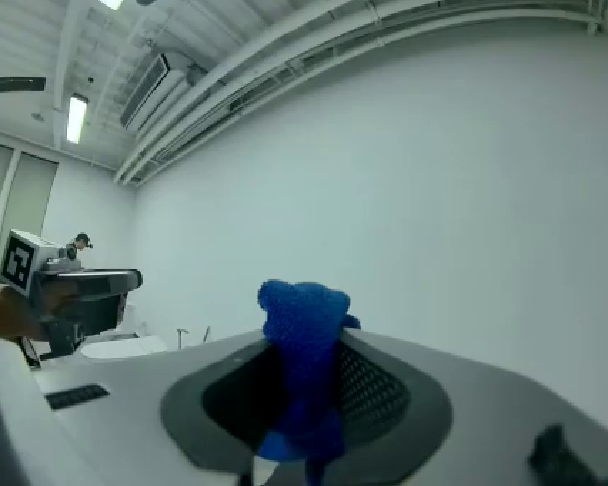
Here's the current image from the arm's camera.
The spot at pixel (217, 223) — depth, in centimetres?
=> about 167.0 centimetres
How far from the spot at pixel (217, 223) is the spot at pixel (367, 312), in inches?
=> about 51.8 inches
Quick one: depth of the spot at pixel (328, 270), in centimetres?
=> about 107.3 centimetres
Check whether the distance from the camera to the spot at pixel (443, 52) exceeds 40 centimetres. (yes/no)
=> yes
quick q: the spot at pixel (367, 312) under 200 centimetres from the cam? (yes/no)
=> yes
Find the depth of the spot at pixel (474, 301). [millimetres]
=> about 690 millimetres
